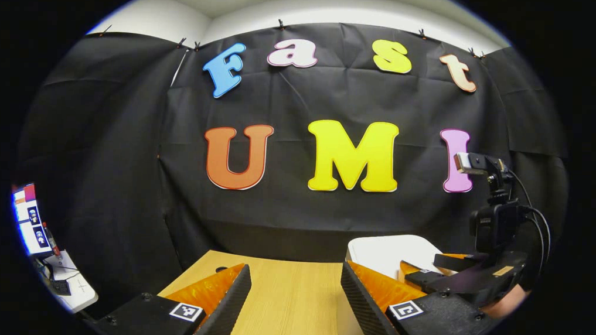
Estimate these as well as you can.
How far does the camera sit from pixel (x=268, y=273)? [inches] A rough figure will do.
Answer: 21 in.
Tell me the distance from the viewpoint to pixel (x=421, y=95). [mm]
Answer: 610 mm.
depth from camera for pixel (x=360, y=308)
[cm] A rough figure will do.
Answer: 8 cm.
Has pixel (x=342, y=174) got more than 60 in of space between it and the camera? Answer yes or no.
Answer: No.
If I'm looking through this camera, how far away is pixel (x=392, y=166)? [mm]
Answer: 604 mm.
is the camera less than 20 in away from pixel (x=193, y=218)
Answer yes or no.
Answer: No.
